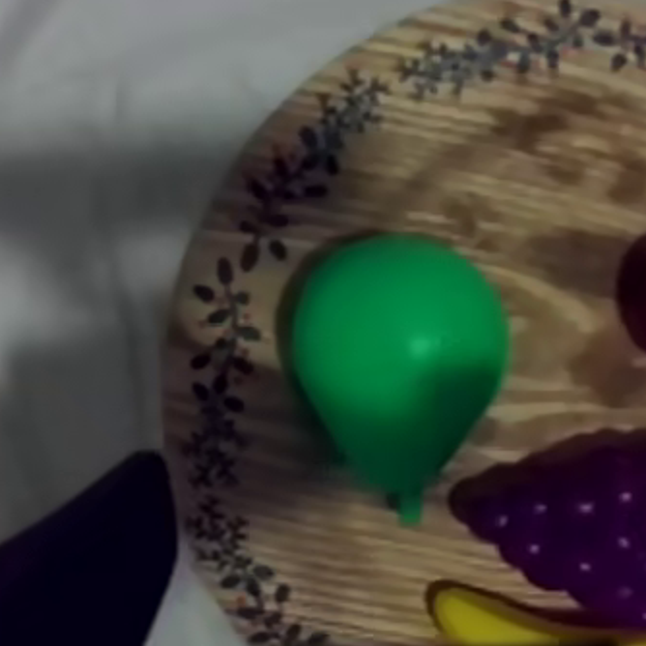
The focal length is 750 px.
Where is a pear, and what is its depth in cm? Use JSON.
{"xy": [397, 362], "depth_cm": 21.6}
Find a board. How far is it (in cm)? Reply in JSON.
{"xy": [528, 130], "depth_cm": 27.0}
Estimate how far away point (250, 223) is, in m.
0.26
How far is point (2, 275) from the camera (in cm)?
25.7
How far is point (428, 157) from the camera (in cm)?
26.6
